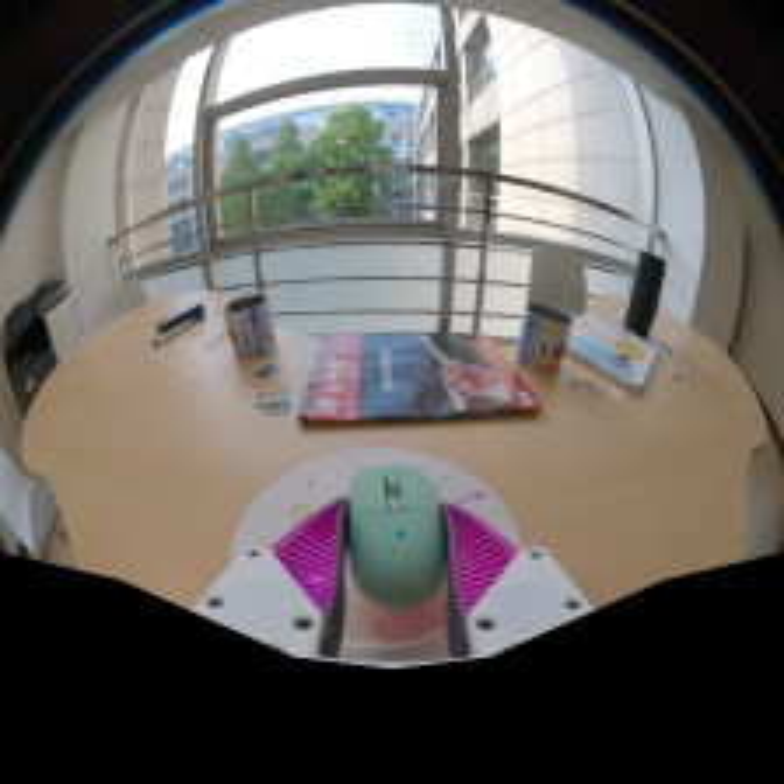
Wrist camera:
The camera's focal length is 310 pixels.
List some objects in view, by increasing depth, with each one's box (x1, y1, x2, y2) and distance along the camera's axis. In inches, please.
round white mouse pad: [231, 448, 522, 662]; 6.1 in
small colorful card: [252, 388, 290, 413]; 14.5 in
printed tin can: [518, 304, 570, 374]; 14.7 in
red and black book: [298, 332, 542, 424]; 15.7 in
printed tin can: [224, 294, 276, 357]; 16.2 in
small colorful card: [252, 360, 280, 382]; 16.5 in
white blue booklet: [567, 312, 658, 392]; 17.8 in
white chair: [528, 245, 588, 315]; 47.2 in

